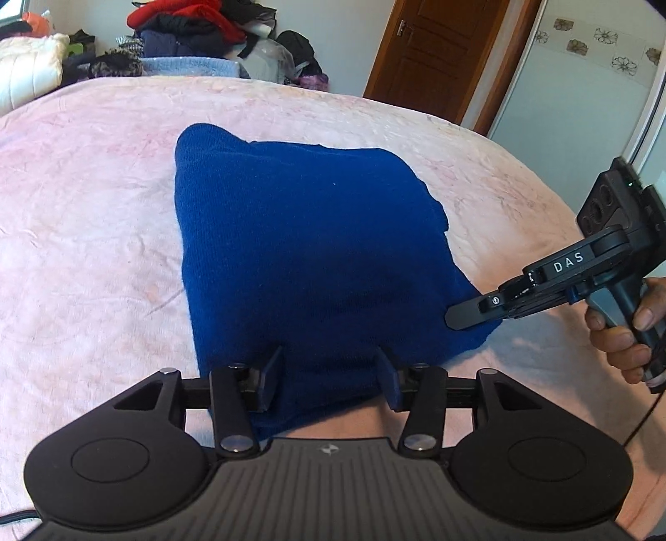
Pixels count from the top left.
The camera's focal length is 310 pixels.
[request] Estimate the distance between the camera and the brown door. Answer in cm. It may not be in the frame, in which case answer "n/a".
[reply] 182.7
[request] Is the surface at column 241, row 131 in excess of 70 cm from the lens? Return a boolean.
[reply] False
[request] Does this frame include the dark blue knitted garment? Return a boolean.
[reply] True
